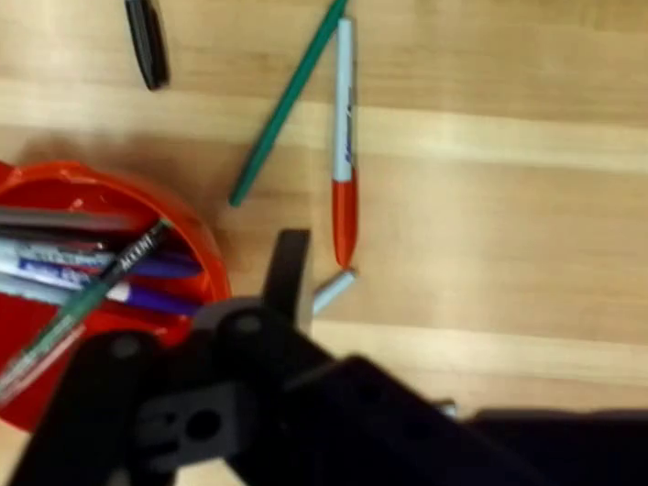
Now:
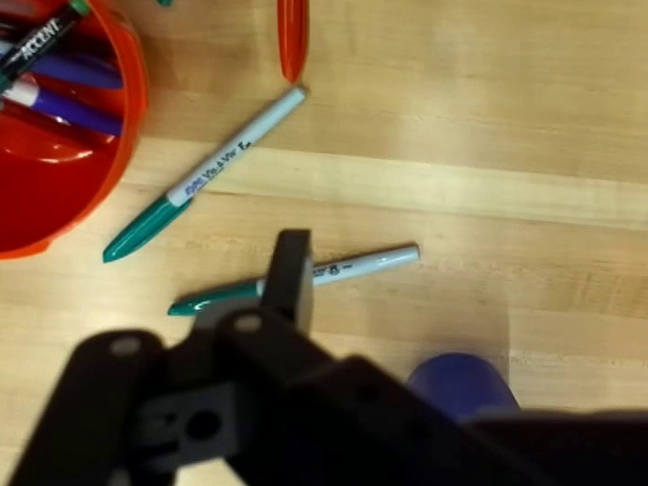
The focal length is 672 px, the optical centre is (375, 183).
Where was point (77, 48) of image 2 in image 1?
[161, 246]
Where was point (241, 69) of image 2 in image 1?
hidden
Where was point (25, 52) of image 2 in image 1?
[124, 264]
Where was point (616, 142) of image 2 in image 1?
[629, 311]
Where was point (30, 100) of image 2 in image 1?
[124, 296]
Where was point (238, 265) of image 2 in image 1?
hidden
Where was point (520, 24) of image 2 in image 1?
[542, 214]
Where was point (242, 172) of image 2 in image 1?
hidden
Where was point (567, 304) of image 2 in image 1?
hidden
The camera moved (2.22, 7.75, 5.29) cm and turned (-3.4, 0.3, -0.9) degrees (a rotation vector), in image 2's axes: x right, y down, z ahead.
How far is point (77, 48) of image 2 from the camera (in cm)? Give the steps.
Same point in image 1: (161, 246)
Lens distortion: small
With the camera's turn undone = (161, 246) rotated by (3.4, -0.3, 0.9) degrees = (157, 203)
Parallax in y = 203 - 48 = 155 px
Pixels from centre = 203 - 183 = 20 px
Depth = (focal length × move down - pixels from centre × move ahead) / parallax = (672 × 7.75 - 20 × 5.29) / 155 = (5208 - 105.8) / 155 = 5102.2 / 155 = 32.9 cm
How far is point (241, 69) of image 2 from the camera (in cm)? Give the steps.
Same point in image 1: hidden, so can't triangulate
Depth by eye ≈ 34.7 cm
